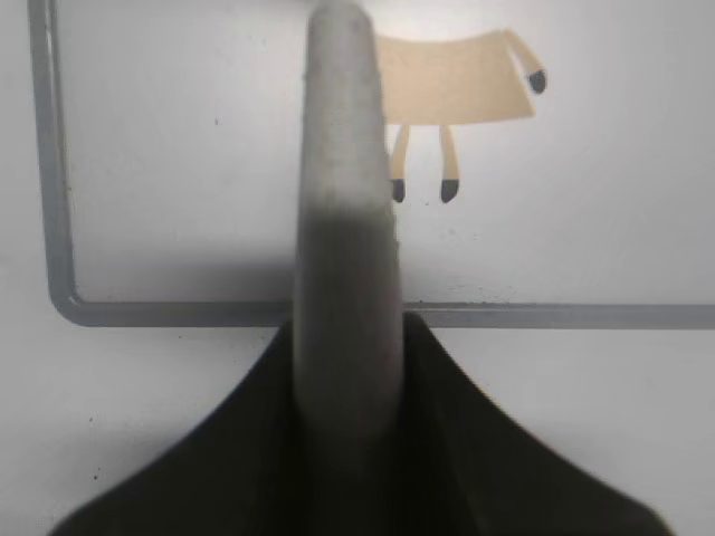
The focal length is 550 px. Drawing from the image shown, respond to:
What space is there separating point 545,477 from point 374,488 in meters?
0.028

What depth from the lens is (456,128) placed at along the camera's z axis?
160mm

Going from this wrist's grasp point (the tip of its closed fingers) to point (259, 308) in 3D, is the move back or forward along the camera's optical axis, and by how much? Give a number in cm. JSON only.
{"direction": "forward", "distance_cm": 5.1}

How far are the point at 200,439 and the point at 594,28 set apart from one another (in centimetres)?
14.7

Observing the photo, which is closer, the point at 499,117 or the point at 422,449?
the point at 422,449

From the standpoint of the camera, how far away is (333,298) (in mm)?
83

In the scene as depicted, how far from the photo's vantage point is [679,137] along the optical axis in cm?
15.9

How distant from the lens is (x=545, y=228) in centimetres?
16.5

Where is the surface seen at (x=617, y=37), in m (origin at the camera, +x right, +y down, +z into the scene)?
(0.072, -0.059, 0.155)

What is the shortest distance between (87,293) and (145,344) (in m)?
0.024

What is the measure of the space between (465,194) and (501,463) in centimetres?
10.5

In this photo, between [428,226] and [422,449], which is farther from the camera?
[428,226]

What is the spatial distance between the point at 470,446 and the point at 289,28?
0.417 ft

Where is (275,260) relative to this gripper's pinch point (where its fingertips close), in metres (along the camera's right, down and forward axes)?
(-0.025, -0.021, 0.047)

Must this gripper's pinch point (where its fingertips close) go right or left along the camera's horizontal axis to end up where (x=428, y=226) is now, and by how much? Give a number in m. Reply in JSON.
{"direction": "right", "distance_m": 0.022}

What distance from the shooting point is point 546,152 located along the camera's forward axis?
161mm

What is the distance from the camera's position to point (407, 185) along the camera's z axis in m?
0.164

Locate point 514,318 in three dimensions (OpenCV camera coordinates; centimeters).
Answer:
(4.8, 2.2, 16.9)

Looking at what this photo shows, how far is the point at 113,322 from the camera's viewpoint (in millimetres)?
175

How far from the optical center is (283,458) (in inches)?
3.11

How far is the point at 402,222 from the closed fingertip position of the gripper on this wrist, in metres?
0.057

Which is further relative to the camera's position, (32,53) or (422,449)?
(32,53)

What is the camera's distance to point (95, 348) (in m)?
0.180

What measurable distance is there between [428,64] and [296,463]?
0.115m

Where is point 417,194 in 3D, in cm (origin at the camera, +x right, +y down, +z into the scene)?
(1.7, -1.6, 16.4)
